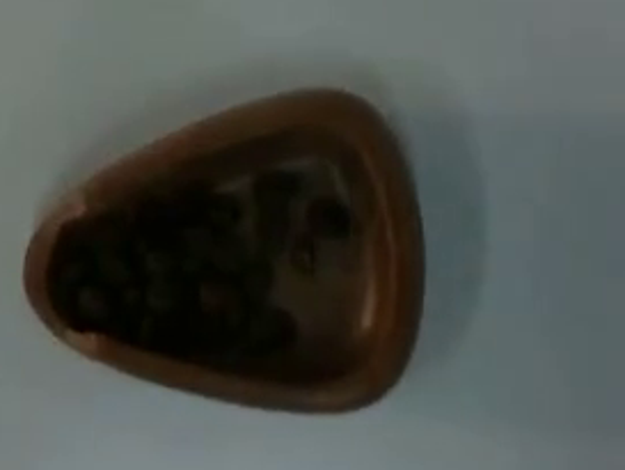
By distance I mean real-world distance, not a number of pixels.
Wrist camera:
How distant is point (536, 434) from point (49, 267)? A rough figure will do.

13 centimetres.

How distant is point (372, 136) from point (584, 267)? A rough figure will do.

6 centimetres.

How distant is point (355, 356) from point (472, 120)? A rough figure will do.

7 centimetres.

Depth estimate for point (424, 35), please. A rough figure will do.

36 centimetres.

